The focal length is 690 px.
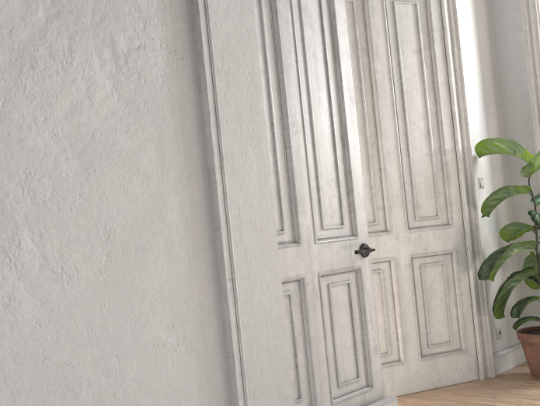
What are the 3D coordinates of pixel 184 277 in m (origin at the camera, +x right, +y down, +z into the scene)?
(-0.37, 0.32, 2.98)

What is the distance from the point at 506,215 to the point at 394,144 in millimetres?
1236

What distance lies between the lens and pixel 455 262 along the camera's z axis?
15.5 ft

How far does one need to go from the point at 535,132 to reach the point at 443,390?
2.00 meters

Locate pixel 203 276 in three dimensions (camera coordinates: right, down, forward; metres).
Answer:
(-0.29, 0.33, 3.05)

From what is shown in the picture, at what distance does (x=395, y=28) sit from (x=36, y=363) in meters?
3.31

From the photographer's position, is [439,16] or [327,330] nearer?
[327,330]

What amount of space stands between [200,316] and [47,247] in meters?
0.79

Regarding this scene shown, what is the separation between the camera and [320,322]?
361 cm

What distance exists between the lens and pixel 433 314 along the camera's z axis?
15.2ft

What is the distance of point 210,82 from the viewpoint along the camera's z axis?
3201mm

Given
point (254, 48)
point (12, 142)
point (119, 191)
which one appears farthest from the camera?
point (254, 48)

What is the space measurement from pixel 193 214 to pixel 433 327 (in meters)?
2.27

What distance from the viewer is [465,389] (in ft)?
14.7

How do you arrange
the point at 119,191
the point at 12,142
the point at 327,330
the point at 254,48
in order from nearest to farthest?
the point at 12,142 → the point at 119,191 → the point at 254,48 → the point at 327,330

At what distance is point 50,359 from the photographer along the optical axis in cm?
249

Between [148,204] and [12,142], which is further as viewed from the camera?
[148,204]

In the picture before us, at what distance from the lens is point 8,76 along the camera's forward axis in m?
2.50

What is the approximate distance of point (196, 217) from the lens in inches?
120

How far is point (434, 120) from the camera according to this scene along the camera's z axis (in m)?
4.76

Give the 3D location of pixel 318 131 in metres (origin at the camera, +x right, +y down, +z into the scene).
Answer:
(0.27, -0.39, 3.80)

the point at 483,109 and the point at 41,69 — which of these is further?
the point at 483,109

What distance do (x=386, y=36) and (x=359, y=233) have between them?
148 cm
